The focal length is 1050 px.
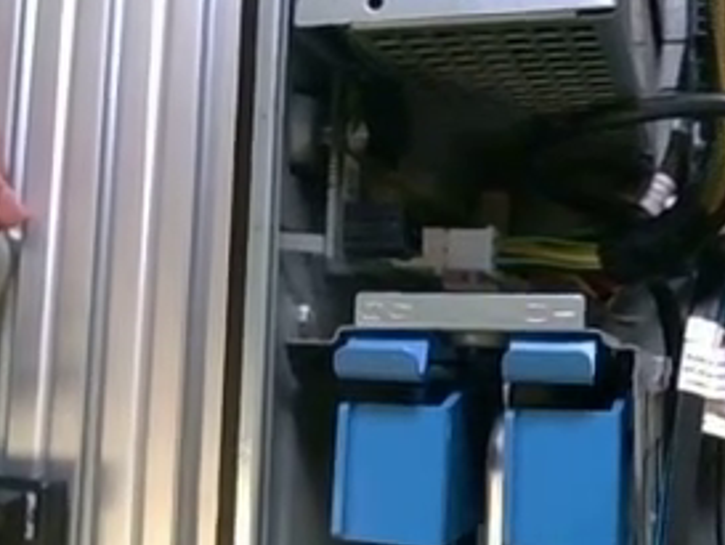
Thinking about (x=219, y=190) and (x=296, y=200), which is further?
(x=219, y=190)

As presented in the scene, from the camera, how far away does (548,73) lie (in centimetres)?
22.4

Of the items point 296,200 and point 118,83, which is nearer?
point 296,200

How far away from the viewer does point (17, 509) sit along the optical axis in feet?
1.241

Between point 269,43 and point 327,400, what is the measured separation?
72 mm

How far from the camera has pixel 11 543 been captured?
1.250ft

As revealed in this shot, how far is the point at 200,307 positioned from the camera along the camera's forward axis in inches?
15.62

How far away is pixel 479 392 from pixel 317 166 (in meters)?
0.057

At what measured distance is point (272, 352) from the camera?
20.0 centimetres

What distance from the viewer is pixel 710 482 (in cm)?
26.7

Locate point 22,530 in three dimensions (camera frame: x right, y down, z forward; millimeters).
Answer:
(-119, 91, 380)

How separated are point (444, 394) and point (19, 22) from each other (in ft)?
1.003

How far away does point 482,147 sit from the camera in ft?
0.952

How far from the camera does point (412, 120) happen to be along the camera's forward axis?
243 millimetres

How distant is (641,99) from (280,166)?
0.093 metres

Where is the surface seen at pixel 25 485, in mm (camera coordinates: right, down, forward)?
(-121, 77, 389)

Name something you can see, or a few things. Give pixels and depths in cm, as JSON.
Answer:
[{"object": "disk", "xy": [566, 479], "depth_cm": 19.0}]

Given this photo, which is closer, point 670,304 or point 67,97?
point 670,304
